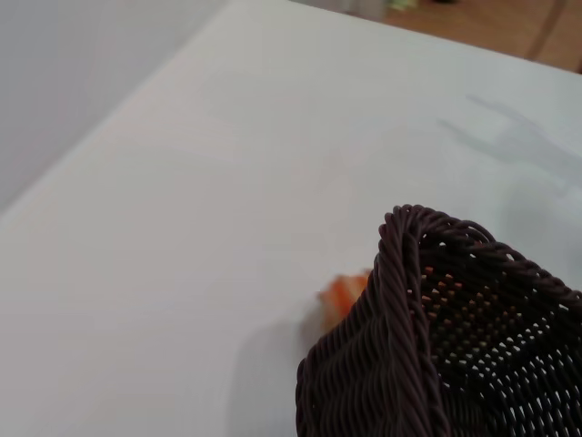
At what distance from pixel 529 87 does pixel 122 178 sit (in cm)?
54.1

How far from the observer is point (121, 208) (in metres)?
0.545

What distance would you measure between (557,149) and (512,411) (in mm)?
395

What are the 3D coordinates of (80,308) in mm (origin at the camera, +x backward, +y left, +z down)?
(-464, 170, 73)

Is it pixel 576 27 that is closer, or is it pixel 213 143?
pixel 213 143

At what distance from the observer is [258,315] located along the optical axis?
468 millimetres

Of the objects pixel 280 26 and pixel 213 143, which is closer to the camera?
pixel 213 143

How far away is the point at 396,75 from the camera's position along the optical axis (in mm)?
747

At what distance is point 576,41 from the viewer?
2.077 m

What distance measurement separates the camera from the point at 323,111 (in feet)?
2.224

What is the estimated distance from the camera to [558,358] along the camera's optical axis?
351 mm

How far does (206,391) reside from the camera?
1.373 feet

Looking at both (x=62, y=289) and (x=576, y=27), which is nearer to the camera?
(x=62, y=289)

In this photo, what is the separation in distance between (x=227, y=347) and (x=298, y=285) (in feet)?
0.285

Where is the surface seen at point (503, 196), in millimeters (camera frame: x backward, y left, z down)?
(-595, -233, -26)

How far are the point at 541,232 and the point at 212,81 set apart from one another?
0.423 m

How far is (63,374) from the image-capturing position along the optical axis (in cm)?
42.1

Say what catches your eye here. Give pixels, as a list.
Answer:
- bread (343,293)
